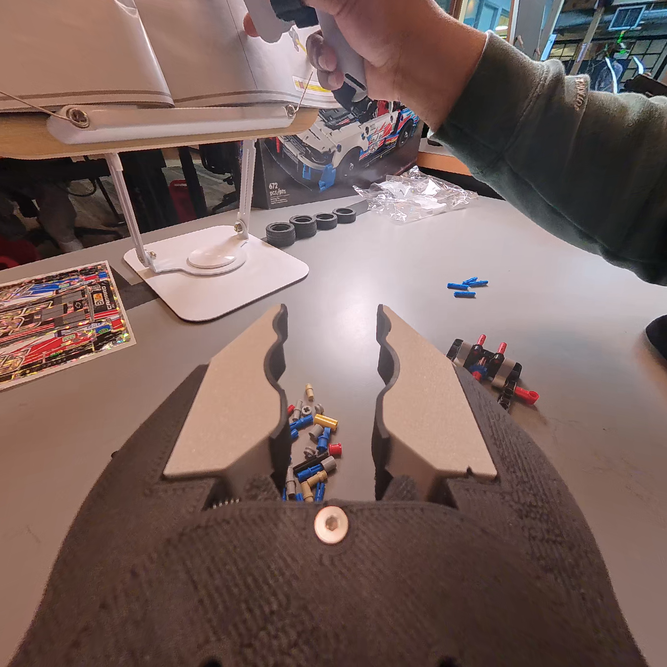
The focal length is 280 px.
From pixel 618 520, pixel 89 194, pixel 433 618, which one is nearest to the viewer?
pixel 433 618

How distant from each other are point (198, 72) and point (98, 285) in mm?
251

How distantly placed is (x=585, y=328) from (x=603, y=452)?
15.4 cm

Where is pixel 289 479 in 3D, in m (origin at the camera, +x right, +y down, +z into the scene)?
(-0.027, 0.088, 0.169)

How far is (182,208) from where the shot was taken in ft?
6.312

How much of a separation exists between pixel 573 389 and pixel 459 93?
24.9 cm

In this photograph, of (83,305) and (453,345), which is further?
(83,305)

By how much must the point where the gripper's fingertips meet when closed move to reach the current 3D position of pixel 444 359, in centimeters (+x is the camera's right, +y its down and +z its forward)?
(3.8, 2.3, -5.6)

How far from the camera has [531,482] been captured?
61 mm

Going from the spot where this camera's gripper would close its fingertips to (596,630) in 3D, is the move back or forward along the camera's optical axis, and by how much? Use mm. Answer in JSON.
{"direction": "back", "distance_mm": 111}

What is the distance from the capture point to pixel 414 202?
0.556 meters

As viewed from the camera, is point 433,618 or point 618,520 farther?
point 618,520

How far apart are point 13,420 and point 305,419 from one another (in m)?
0.207

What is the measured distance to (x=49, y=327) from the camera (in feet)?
0.897

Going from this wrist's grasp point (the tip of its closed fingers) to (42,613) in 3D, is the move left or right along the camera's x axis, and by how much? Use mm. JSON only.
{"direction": "left", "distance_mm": 45}

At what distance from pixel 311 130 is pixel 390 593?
2.021 feet

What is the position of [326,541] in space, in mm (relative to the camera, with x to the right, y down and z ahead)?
(-1, 38, 51)

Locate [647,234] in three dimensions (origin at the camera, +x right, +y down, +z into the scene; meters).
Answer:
(0.231, -0.073, 0.206)

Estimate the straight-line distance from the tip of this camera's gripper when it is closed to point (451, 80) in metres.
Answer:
0.203

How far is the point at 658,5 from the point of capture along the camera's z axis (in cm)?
390.9

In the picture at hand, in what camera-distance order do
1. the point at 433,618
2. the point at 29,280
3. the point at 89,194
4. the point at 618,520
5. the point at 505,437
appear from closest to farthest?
the point at 433,618, the point at 505,437, the point at 618,520, the point at 29,280, the point at 89,194

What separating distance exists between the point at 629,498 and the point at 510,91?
277 millimetres

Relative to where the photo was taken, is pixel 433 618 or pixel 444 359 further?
pixel 444 359

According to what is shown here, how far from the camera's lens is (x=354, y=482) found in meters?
0.172

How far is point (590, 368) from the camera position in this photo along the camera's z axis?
247 millimetres

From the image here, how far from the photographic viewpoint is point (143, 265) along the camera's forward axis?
1.121ft

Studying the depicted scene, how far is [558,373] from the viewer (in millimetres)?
243
